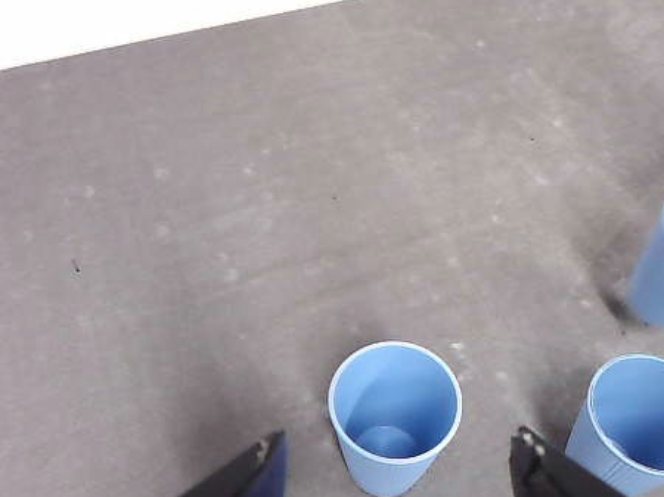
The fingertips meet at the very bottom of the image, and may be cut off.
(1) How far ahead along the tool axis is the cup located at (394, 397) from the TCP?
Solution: About 32.6 cm.
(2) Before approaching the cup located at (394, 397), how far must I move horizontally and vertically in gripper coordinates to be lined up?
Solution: Left: 0.5 cm; down: 15.2 cm.
